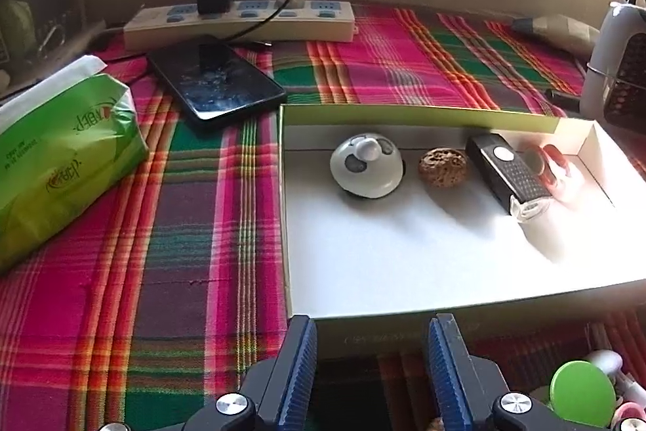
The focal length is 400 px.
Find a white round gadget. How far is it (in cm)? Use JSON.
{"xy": [367, 166], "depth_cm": 22.9}
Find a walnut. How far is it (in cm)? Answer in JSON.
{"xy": [443, 168], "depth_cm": 23.1}
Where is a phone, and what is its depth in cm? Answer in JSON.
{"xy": [215, 83], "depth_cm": 29.3}
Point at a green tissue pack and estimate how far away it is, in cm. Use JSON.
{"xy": [44, 165], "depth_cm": 17.3}
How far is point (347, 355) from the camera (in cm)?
16.4
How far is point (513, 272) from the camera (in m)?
0.211
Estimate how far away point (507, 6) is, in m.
0.548
